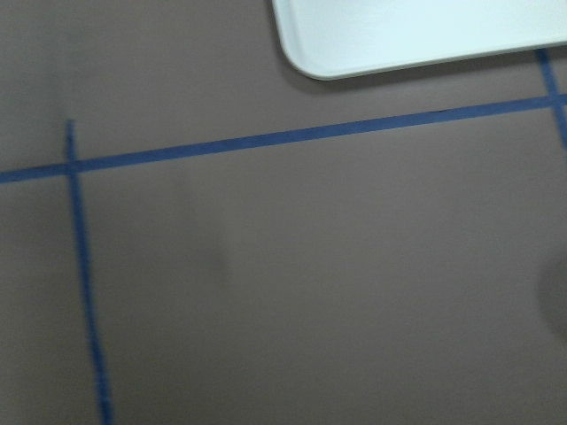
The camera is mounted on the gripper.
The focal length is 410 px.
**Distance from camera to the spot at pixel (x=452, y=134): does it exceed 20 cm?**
Yes.

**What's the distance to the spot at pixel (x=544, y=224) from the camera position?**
32.4 cm.

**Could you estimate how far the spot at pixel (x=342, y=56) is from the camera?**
34.2 cm.

